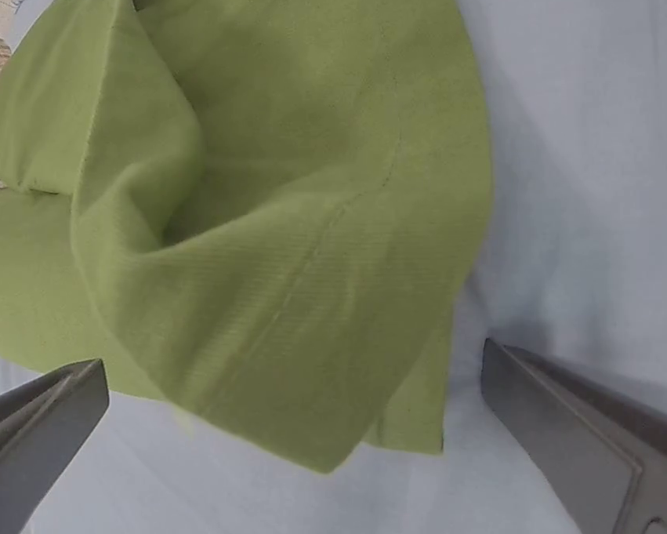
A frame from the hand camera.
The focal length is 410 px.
Euclidean distance the surface at (x=502, y=27) to the surface at (x=270, y=531): 14.9 cm.
the surface at (x=498, y=175) distance to camera: 8.5 cm.
the surface at (x=270, y=531) depth from viewpoint: 11.3 cm.
depth at the surface at (x=208, y=483): 13.0 cm.
estimated depth of the surface at (x=335, y=15): 10.4 cm.
depth of the surface at (x=326, y=1): 10.6 cm.
the surface at (x=335, y=15)–the surface at (x=500, y=281) distance: 8.6 cm.
camera depth of the surface at (x=502, y=27): 8.3 cm.
